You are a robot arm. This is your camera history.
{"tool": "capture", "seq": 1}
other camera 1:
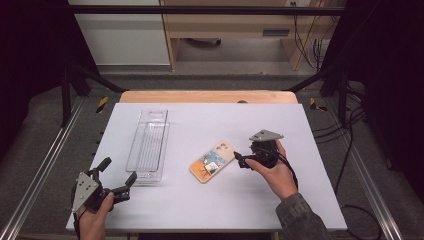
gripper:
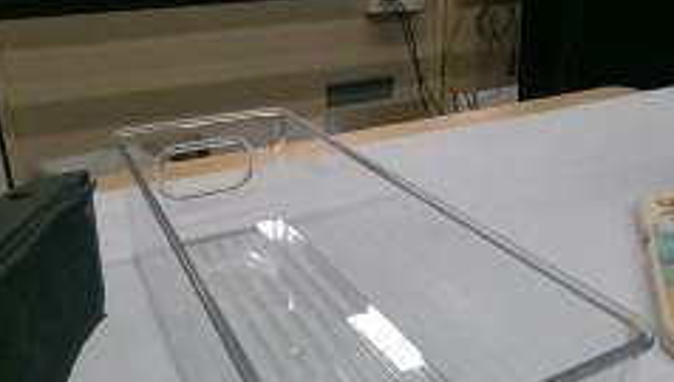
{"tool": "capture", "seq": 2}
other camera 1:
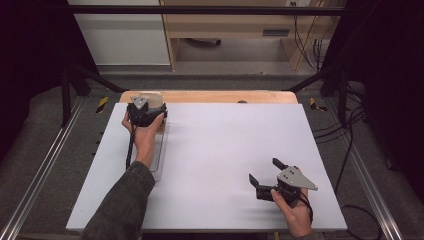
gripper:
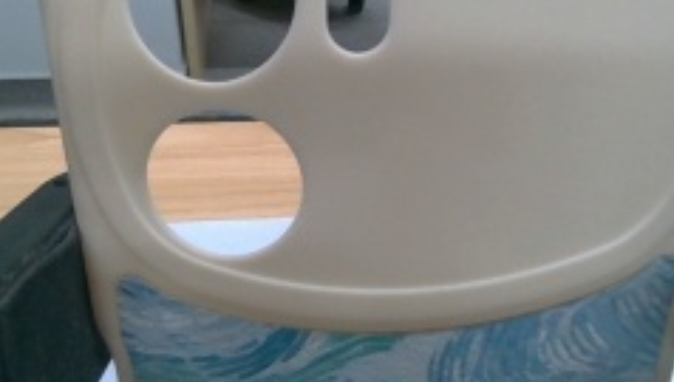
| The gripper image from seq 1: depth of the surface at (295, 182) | 0.34 m |
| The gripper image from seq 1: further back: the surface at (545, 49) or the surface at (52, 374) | the surface at (545, 49) |
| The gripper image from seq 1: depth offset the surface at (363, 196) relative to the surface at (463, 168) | -0.20 m |
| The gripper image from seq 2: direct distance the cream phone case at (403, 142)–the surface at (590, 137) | 0.02 m |
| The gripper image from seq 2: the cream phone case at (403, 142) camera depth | 0.07 m |
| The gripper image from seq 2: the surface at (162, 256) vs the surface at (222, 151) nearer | the surface at (162, 256) |
